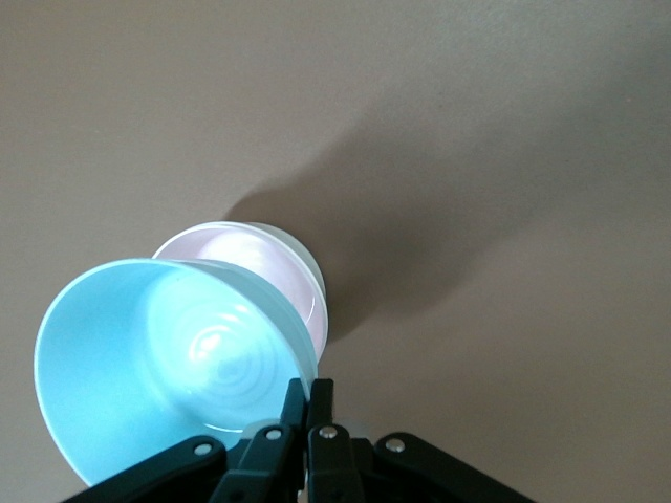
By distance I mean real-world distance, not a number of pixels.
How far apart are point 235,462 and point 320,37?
227 mm

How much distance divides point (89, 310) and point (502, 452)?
28.6cm

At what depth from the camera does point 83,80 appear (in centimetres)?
27.0

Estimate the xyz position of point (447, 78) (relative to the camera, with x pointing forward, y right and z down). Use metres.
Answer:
(0.234, 0.063, -0.101)

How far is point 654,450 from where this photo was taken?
274mm

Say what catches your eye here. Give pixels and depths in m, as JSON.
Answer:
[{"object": "white bowl", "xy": [310, 275], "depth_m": 0.256}, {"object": "light blue bowl", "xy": [168, 356], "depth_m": 0.199}, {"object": "pale pink bowl", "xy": [262, 261], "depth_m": 0.258}]

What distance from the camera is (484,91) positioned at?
0.232 meters

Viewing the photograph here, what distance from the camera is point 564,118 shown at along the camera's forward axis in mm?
228

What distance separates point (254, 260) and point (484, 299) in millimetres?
153

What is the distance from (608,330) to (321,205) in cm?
20.2

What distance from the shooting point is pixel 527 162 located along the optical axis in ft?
0.783

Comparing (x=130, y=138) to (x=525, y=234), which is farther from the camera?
(x=130, y=138)

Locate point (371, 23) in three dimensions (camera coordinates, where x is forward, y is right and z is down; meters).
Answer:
(0.232, 0.019, -0.133)

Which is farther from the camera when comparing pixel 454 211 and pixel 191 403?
pixel 454 211

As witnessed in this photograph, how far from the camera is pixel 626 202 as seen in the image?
0.235m

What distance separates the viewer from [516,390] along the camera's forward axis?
281mm

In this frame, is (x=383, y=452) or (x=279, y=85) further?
(x=279, y=85)

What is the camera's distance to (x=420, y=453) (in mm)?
105
